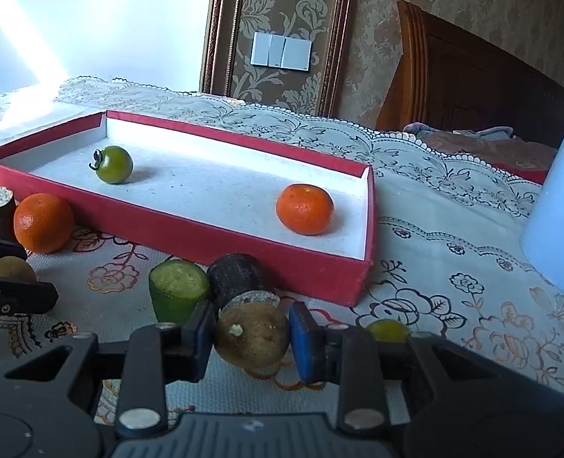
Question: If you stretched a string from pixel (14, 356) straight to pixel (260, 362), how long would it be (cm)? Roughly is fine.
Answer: approx 12 centimeters

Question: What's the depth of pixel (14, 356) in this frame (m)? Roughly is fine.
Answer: I'd say 0.15 meters.

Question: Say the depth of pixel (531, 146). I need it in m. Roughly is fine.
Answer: 1.38 meters.

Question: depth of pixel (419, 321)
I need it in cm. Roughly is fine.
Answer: 23 centimeters, roughly.

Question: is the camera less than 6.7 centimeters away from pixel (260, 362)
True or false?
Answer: false

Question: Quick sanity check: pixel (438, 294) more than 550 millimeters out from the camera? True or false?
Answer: false

